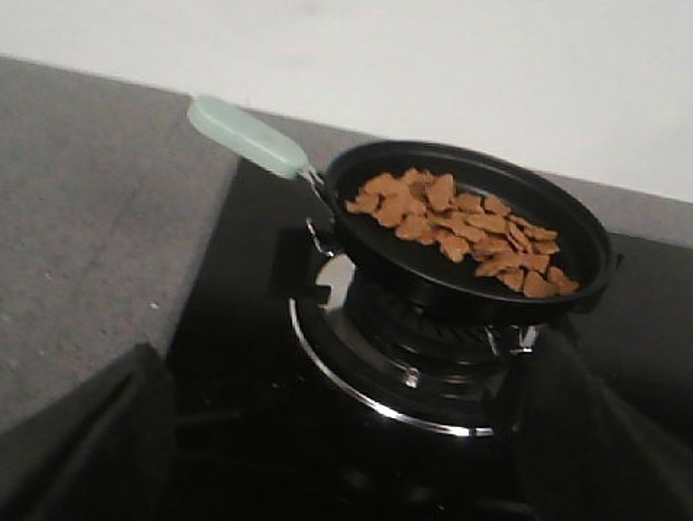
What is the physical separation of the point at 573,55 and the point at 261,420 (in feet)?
1.44

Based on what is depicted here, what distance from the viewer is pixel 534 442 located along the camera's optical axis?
0.373 ft

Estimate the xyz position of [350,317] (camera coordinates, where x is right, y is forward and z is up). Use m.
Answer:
(0.003, 0.413, -0.033)

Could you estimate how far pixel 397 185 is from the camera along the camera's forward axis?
431 mm

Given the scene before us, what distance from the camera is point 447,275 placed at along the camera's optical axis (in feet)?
1.23

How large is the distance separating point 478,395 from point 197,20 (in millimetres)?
409

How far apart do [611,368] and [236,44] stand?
0.41 metres

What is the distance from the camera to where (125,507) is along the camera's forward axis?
0.10 metres

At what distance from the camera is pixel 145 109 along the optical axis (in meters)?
0.60

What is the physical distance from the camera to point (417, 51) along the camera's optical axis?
0.62 m

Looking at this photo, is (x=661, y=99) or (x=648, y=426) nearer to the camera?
(x=648, y=426)

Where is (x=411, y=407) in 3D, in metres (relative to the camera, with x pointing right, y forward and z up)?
(0.034, 0.367, -0.076)

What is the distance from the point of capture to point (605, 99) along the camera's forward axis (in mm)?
637

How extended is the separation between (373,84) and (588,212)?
273mm

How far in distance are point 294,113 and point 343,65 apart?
6.6 centimetres

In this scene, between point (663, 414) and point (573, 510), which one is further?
point (663, 414)

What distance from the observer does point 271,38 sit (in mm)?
616

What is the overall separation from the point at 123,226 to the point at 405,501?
253 millimetres

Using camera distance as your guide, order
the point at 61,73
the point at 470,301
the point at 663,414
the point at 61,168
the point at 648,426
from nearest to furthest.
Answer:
the point at 648,426, the point at 470,301, the point at 663,414, the point at 61,168, the point at 61,73

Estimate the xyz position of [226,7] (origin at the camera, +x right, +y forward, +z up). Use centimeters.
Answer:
(-10.2, 60.1, 21.4)

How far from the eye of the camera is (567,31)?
23.66 inches

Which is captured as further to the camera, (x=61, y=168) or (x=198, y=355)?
(x=61, y=168)

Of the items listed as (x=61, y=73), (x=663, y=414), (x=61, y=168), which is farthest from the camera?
(x=61, y=73)
